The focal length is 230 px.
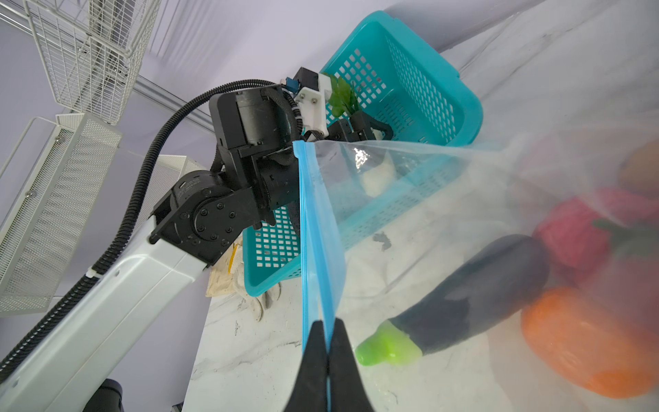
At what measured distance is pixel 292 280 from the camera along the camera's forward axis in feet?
1.414

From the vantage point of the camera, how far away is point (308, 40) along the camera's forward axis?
41.2 cm

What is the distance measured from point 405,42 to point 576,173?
205mm

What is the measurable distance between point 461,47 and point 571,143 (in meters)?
0.196

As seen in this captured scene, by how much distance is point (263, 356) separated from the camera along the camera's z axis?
1.391ft

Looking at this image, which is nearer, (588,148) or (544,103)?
(588,148)

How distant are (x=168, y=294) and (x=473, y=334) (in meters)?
0.283

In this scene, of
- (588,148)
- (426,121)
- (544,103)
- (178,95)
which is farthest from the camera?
(178,95)

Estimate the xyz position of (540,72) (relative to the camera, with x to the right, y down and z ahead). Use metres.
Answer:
(0.236, -0.130, 0.253)

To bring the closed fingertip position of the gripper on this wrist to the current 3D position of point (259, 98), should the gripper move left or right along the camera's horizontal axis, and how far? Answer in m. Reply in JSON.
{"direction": "left", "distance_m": 0.058}

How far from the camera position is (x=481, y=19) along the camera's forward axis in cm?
32.7

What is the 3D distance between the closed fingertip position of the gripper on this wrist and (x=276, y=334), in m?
0.379

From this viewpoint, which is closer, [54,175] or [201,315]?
[54,175]

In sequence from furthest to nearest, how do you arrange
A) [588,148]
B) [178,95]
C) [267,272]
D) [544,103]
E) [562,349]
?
[178,95] > [267,272] > [544,103] > [588,148] > [562,349]

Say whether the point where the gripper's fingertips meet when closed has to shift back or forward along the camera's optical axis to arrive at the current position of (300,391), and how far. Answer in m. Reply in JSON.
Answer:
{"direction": "back", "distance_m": 0.033}

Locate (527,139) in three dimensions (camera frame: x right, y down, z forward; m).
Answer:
(0.213, -0.058, 0.243)

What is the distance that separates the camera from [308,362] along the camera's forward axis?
7.1 cm

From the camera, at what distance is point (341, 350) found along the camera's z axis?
0.075 metres

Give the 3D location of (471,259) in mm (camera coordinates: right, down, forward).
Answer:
(152, 59, 240)

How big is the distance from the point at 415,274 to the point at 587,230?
0.497 feet

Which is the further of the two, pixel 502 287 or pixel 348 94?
pixel 348 94

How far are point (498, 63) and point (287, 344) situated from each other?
19.43 inches

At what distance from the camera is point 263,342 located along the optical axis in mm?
434

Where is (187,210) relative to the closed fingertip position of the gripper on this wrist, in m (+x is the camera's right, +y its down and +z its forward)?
(-0.111, -0.042, 0.094)

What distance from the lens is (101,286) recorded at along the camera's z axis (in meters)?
0.180

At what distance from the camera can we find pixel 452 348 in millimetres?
230

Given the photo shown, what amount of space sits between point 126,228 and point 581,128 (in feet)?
1.358
